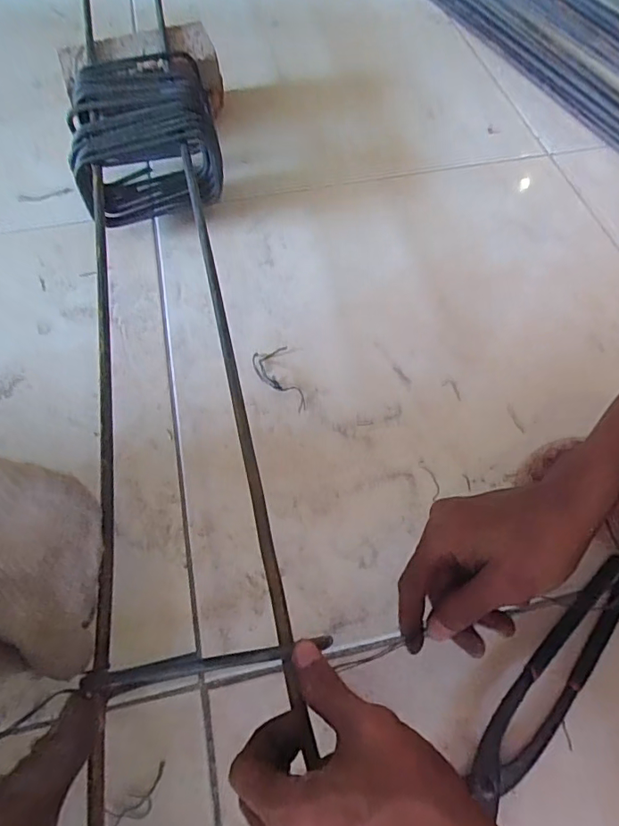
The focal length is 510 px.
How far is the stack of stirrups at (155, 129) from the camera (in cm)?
53.7
